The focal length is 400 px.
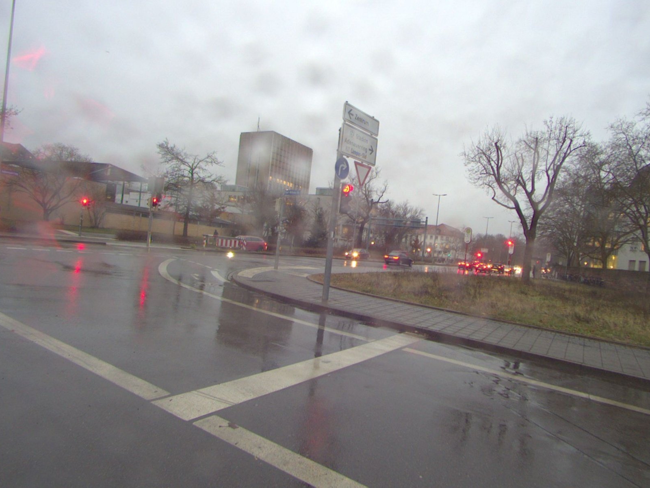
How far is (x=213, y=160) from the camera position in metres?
55.6

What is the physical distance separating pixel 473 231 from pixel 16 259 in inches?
1077

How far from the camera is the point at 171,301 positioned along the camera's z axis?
8646mm

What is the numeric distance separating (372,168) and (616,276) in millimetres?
44767

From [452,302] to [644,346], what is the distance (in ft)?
16.5

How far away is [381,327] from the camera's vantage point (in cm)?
883

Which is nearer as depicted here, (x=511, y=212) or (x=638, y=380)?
(x=638, y=380)

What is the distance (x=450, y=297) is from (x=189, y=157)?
165 feet

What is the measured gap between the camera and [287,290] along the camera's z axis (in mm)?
12173

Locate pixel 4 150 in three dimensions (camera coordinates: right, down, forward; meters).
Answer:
(-8.41, -2.35, 11.00)

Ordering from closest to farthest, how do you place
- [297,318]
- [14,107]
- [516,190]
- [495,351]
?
[495,351]
[297,318]
[14,107]
[516,190]

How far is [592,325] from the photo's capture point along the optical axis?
10.5 metres

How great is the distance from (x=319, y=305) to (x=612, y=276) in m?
47.5

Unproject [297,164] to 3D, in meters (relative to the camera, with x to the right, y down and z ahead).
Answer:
(-0.75, -2.13, 11.31)

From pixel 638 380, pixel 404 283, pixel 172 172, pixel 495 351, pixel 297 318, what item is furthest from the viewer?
pixel 172 172

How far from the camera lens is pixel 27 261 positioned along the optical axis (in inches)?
450

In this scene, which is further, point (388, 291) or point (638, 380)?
point (388, 291)

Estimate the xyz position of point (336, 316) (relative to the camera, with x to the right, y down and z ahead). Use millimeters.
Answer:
(275, 1669, 9525)

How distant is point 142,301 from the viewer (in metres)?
8.46

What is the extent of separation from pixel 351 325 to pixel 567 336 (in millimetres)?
5301

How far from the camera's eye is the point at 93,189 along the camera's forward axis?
44894mm

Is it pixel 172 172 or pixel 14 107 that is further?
pixel 172 172

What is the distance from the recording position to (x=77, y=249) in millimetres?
17099
